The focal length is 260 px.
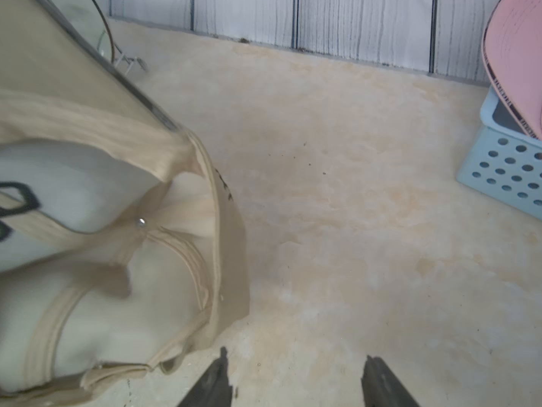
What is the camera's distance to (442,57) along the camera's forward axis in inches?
13.47

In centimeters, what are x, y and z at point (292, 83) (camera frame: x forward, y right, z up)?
(38.6, 3.4, 16.4)

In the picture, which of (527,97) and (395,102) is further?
(395,102)

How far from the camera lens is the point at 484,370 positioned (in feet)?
0.59

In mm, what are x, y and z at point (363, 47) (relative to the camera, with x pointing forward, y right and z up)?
(395, 146, 224)

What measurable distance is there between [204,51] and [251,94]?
142mm

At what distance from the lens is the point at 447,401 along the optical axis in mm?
177

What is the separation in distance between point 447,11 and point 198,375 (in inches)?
18.56

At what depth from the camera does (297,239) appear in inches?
10.51

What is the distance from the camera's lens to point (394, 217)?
10.11 inches

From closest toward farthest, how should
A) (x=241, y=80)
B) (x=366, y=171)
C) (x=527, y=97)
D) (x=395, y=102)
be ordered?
(x=527, y=97), (x=366, y=171), (x=395, y=102), (x=241, y=80)

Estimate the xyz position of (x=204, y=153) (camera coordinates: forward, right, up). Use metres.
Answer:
(0.111, -0.027, 0.019)

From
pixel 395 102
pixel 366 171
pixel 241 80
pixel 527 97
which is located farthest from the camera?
pixel 241 80

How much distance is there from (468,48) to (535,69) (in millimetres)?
142

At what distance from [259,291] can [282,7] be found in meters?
0.41

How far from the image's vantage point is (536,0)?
206mm

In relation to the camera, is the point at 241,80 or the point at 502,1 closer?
the point at 502,1

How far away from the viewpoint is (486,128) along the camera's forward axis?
20.3cm

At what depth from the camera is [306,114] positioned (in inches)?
13.84

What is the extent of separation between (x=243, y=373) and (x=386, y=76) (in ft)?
1.27

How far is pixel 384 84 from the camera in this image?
352mm

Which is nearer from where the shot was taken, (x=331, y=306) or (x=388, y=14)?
(x=331, y=306)

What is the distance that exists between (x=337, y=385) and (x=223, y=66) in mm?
434
